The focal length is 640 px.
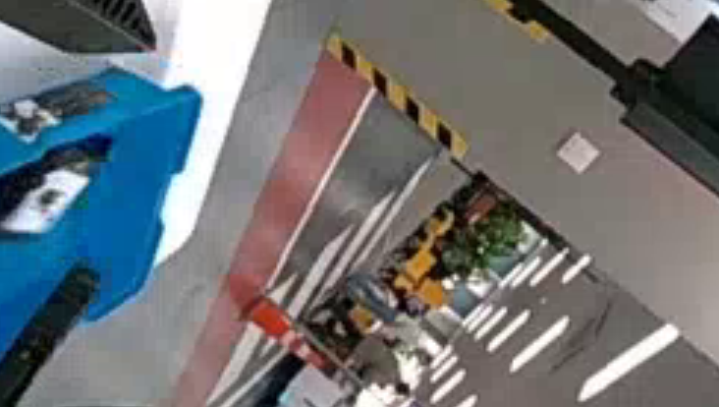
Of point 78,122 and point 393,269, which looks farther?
point 393,269

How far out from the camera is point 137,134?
61.8 cm

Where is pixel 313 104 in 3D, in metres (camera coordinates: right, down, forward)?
(-0.227, -0.495, 3.261)

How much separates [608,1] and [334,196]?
8.196ft

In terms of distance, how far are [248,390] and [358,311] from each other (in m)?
1.86

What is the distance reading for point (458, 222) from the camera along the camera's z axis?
9.38 m

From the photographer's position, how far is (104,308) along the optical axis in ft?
2.37

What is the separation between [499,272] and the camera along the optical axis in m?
9.42

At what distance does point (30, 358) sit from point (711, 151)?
4.950ft

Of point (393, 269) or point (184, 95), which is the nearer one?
point (184, 95)

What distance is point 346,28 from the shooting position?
278.2cm

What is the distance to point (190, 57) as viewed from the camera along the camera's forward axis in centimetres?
65.8

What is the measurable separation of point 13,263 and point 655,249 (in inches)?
91.86

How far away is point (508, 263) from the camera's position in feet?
30.59

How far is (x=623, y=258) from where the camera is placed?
8.223 feet

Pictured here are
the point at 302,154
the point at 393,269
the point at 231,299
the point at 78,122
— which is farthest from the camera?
the point at 393,269

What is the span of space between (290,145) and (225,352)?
2.48m

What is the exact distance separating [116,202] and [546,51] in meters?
2.03

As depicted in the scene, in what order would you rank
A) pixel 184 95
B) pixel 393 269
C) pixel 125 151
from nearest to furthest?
pixel 184 95, pixel 125 151, pixel 393 269

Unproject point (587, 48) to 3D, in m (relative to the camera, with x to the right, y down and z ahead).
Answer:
(0.561, -0.379, 1.557)

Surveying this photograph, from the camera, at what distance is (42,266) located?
68.7 centimetres

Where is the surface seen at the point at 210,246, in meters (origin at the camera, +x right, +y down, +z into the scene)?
(-0.797, 0.234, 3.457)

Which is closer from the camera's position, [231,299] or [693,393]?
[693,393]
